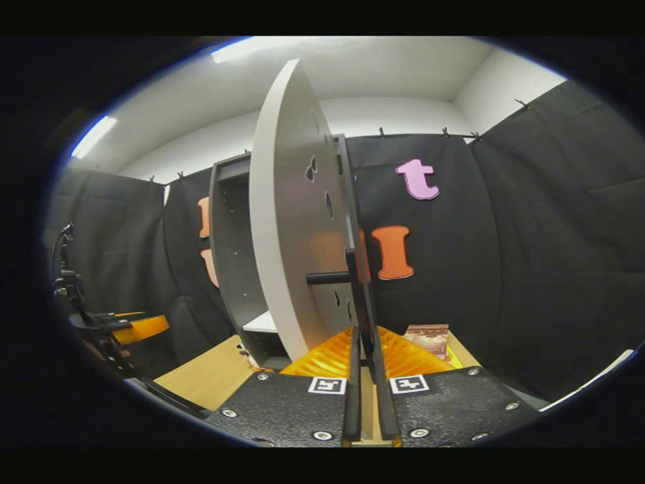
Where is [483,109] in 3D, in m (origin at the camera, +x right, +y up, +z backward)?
(1.385, 1.440, -1.168)

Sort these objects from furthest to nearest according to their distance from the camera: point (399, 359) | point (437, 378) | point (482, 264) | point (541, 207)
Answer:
point (482, 264) > point (541, 207) > point (399, 359) > point (437, 378)

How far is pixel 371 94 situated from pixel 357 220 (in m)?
2.072

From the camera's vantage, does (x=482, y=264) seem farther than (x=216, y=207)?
Yes

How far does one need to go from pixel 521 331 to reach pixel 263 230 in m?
1.280

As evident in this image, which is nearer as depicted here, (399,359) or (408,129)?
(399,359)

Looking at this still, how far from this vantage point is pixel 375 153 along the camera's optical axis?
1.128m

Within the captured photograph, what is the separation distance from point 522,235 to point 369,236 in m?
0.820

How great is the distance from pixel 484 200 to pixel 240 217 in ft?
3.979

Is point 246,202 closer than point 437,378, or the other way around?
point 437,378

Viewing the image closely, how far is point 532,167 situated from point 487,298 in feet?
2.744

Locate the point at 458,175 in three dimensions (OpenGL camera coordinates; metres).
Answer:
(0.756, 0.443, -0.984)

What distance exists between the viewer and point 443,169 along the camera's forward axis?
101.2 centimetres

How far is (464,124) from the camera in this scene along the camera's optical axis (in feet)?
4.981

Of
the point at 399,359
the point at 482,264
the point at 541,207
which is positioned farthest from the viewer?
the point at 482,264

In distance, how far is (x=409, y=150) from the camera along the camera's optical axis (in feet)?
3.542

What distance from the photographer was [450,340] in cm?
70.9

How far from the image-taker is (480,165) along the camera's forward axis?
0.976 meters

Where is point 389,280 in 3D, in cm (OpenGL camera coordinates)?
(33.1, -22.1, -101.3)

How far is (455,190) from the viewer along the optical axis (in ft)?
3.206

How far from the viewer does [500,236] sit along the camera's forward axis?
857 millimetres

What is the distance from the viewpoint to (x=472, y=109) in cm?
132.8

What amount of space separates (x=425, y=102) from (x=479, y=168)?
1.365 m
